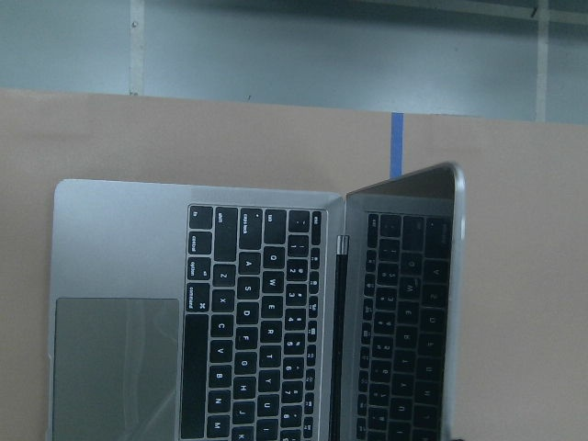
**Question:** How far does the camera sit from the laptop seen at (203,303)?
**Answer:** 323 mm.

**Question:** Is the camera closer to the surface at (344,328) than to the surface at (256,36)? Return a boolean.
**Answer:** True

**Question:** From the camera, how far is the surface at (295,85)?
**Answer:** 1186 mm.

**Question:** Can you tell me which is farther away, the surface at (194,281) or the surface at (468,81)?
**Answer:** The surface at (468,81).

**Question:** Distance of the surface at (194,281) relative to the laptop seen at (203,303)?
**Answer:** 18 mm.

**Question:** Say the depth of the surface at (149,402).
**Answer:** 319 mm.

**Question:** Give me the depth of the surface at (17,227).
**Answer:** 313 mm.

